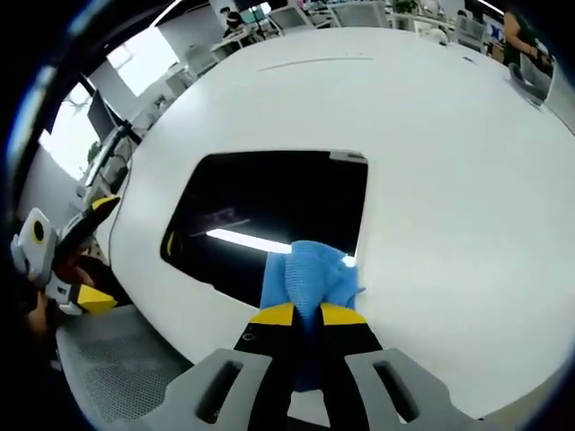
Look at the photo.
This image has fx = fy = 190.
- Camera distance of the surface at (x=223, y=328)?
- Approx. 0.140 metres
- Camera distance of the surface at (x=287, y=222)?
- Approx. 0.161 metres
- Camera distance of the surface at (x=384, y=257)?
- Approx. 0.132 metres
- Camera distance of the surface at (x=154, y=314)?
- Approx. 0.164 metres
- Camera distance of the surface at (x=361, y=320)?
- Approx. 0.082 metres
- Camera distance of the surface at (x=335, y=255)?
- Approx. 0.122 metres
